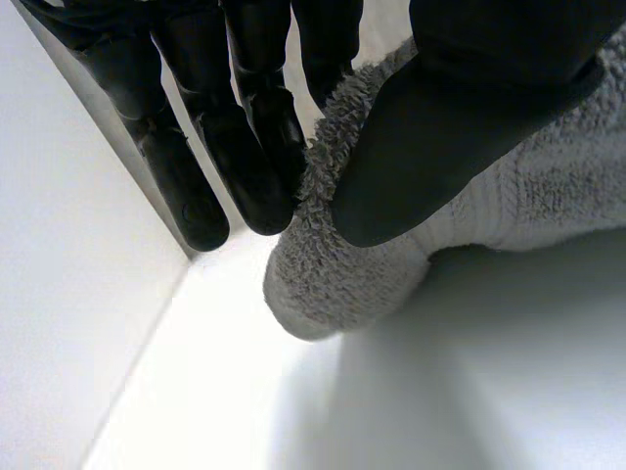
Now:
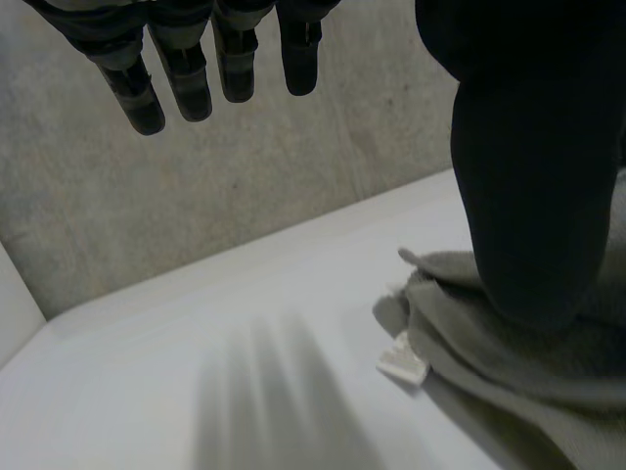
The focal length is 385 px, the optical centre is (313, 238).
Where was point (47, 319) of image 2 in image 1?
[189, 259]
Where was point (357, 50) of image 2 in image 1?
out of view
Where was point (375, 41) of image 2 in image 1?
out of view
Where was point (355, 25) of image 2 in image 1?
out of view
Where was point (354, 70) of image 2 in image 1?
out of view
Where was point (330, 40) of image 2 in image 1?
out of view
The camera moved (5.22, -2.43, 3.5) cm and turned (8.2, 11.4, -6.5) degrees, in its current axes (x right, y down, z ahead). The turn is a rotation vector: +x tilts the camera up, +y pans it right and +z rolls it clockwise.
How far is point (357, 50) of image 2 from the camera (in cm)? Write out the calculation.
Same point in image 1: out of view, so can't triangulate
Depth ≈ 64.8 cm
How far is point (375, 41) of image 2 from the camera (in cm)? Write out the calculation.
Same point in image 1: out of view, so can't triangulate
Depth ≈ 65.2 cm
